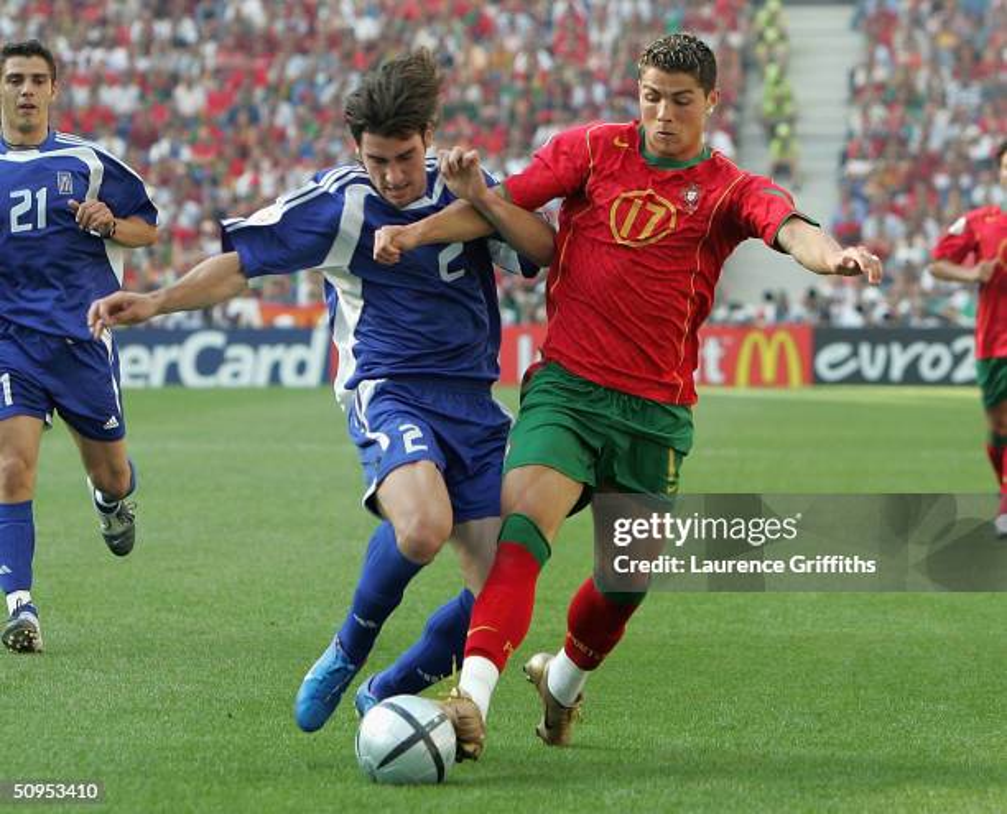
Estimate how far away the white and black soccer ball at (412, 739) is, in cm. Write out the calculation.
Edges: (355, 741), (456, 740)
Physical span ≈ 28.2 cm
Span in pixels = √((456 − 355)² + (741 − 740)²) = 101 px
Focal length ≈ 3860 px
Depth = focal length × physical span / span in pixels = 3860 × 28.2 / 101 = 1077.7 cm
